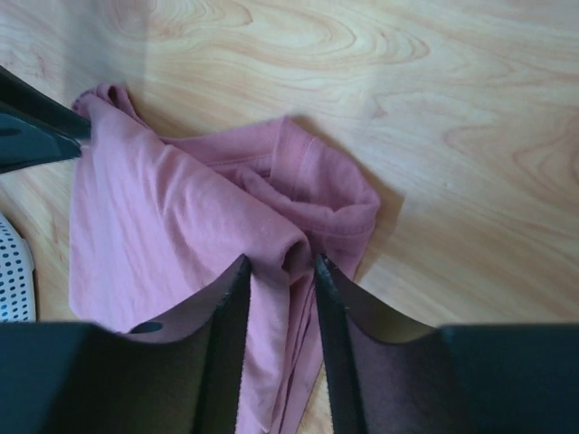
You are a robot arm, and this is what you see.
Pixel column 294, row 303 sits 159 millimetres from the camera.
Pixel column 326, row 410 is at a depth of 192 millimetres.
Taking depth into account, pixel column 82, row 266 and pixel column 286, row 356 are 217 millimetres apart.
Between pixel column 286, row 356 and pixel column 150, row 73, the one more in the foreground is pixel column 286, row 356.
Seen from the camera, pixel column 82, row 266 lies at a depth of 297 millimetres.
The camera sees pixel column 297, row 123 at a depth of 173 millimetres.
